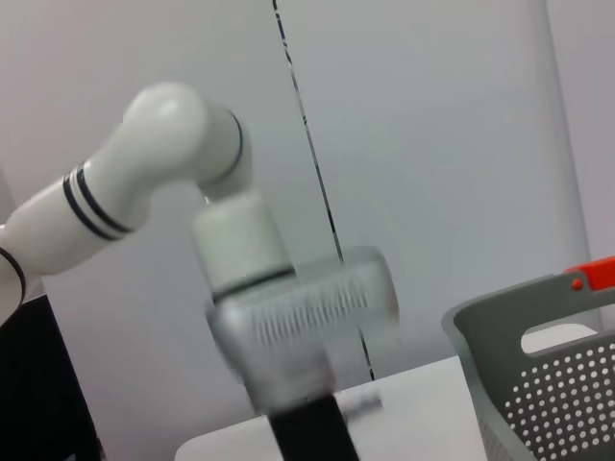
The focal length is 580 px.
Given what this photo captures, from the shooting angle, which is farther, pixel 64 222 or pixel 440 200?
pixel 440 200

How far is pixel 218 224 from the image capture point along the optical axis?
410mm

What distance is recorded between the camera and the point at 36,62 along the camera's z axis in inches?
28.89

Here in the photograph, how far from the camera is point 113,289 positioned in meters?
0.790

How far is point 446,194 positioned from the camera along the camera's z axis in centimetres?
82.0

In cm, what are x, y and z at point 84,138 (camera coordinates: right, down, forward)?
(-29.5, -12.3, 75.5)

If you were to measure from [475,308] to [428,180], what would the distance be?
359 millimetres

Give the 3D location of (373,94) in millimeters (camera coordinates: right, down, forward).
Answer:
(80, -186, 777)

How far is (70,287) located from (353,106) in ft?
1.473

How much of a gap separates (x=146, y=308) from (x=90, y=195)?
0.403 metres

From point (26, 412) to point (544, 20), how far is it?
889 mm

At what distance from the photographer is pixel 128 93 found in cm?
75.0

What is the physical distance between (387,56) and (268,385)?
0.521m

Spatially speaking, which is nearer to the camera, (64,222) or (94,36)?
(64,222)

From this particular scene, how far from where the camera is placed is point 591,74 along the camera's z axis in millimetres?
705

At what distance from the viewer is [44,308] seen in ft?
2.830

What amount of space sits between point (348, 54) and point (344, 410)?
1.535ft

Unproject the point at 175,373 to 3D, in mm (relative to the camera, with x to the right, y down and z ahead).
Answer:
(-193, 195, 818)

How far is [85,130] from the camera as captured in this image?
753 mm

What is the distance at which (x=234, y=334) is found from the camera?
377mm

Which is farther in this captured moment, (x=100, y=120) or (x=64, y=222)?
(x=100, y=120)
